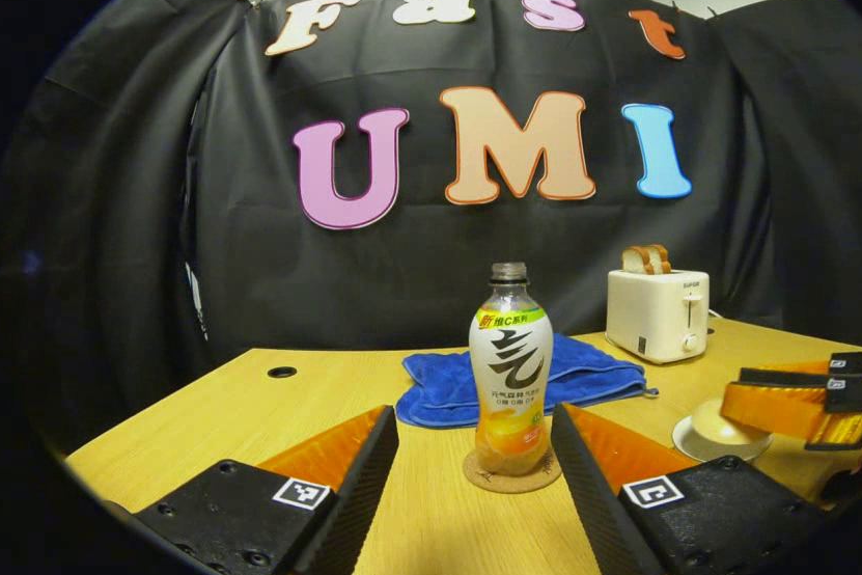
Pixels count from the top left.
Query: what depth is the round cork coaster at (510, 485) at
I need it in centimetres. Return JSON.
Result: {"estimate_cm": 21.9}
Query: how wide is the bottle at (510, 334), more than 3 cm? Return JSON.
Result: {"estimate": true}
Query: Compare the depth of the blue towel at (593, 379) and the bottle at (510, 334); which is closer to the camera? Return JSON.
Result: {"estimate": "bottle"}
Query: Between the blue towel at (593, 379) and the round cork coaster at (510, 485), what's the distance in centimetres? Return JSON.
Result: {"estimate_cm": 21.4}
